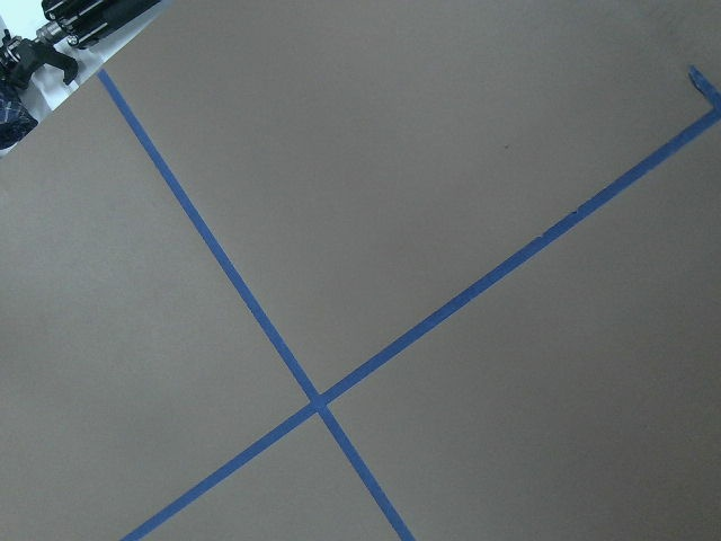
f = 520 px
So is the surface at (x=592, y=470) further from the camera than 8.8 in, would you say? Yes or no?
Yes
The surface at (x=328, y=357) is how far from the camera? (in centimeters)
About 45.9 cm
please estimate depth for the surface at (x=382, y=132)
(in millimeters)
About 460 mm
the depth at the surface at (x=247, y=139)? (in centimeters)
About 48.8 cm
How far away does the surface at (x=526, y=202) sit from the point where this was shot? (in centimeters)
About 43.0 cm
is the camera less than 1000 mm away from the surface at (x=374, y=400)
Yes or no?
Yes
